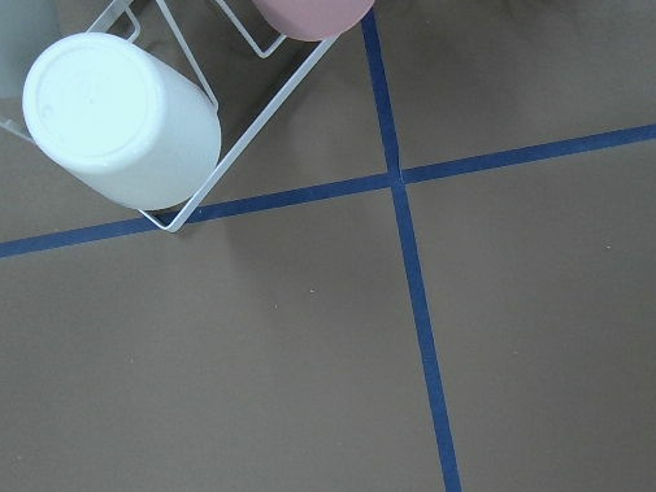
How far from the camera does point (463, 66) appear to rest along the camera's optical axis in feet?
1.32

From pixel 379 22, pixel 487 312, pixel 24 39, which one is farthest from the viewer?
pixel 379 22

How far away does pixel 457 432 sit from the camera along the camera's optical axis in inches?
14.90

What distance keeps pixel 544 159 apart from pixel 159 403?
0.979 feet

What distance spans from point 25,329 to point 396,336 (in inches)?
9.73

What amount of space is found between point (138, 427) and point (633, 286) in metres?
0.33

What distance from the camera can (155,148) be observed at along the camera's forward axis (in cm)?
25.3

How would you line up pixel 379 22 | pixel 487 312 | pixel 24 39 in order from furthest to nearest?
pixel 379 22 > pixel 487 312 > pixel 24 39

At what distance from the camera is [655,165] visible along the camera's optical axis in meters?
0.38

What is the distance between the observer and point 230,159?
1.322 feet

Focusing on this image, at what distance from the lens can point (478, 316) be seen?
1.263 ft

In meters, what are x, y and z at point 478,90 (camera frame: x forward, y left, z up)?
(0.400, -0.099, 0.103)

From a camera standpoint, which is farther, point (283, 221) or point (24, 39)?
point (283, 221)

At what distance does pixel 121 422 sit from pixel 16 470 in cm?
7.7

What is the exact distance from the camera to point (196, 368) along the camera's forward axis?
0.40 metres

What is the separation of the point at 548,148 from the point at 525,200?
3.7 centimetres

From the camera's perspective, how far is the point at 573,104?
15.47 inches

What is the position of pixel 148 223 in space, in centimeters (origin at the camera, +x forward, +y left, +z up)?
(40.9, 11.9, 1.5)

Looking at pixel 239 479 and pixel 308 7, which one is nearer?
pixel 308 7

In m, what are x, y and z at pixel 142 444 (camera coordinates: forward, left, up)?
(0.395, 0.121, -0.130)

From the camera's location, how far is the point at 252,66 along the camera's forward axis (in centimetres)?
41.2

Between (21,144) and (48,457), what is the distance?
0.21 meters
